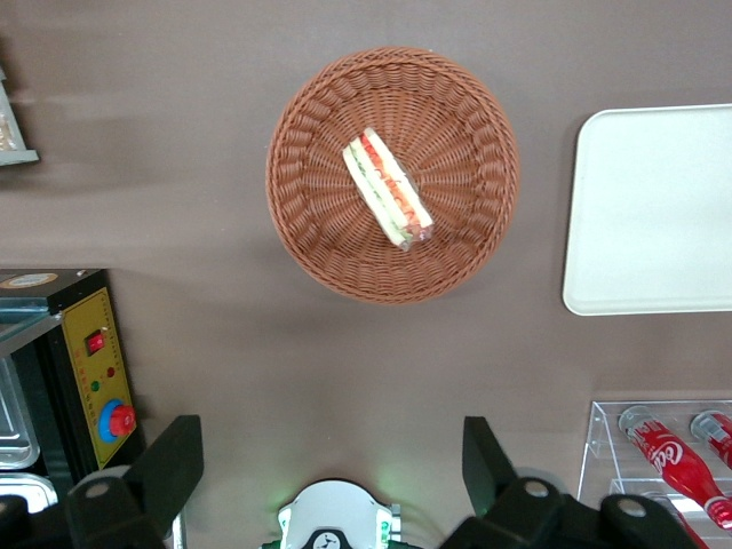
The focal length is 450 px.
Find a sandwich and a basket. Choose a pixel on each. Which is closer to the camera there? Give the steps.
Sandwich: pixel (389, 189), depth ≈ 47.5 cm
Basket: pixel (310, 217), depth ≈ 56.7 cm
Depths: 47.5 < 56.7
Closer: sandwich
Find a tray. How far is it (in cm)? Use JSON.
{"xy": [651, 206], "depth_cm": 56.5}
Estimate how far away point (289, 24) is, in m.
0.513
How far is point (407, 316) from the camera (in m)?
0.625
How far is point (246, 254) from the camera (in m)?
0.604
